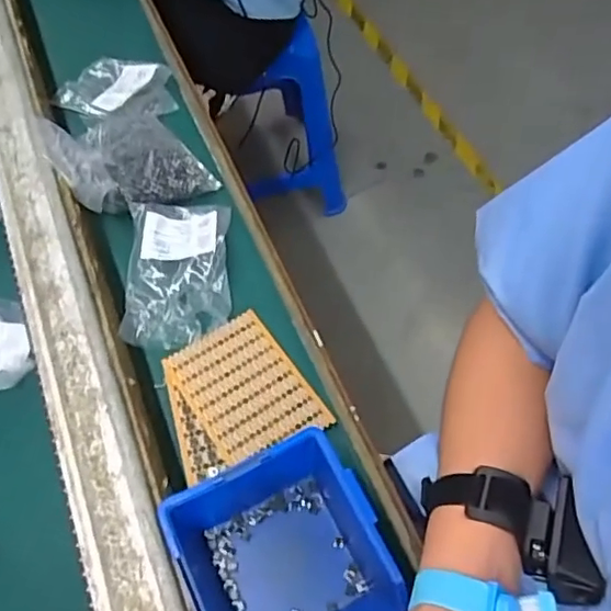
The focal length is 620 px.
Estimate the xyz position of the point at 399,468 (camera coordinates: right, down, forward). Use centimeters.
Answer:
(7.7, 13.4, 50.4)

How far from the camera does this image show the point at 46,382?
0.451m

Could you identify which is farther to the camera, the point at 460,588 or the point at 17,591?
the point at 17,591

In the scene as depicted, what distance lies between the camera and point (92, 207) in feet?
1.812

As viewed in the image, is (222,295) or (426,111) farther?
(426,111)

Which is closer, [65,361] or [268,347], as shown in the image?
[65,361]

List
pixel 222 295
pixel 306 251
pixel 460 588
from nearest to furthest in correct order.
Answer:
pixel 460 588
pixel 222 295
pixel 306 251

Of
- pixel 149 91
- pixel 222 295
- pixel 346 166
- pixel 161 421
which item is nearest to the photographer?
pixel 161 421

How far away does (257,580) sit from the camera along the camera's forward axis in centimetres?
43.3

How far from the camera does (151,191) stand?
22.93 inches

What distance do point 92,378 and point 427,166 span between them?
121.3cm

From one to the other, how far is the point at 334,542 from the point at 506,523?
14.0 centimetres

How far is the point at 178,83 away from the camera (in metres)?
0.685

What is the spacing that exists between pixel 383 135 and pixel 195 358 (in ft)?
3.673

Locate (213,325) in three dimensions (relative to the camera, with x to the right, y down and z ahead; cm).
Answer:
(-7.9, 1.7, 53.3)

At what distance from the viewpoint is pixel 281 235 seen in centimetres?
133.8

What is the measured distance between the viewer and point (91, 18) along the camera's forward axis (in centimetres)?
84.3

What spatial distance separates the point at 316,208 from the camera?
137.7cm

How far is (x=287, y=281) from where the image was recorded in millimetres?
537

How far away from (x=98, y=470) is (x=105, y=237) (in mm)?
244

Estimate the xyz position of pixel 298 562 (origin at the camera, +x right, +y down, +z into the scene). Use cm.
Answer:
(-0.5, 18.3, 43.9)

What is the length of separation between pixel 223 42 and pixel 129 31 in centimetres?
18.0

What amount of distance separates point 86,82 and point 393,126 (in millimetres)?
946
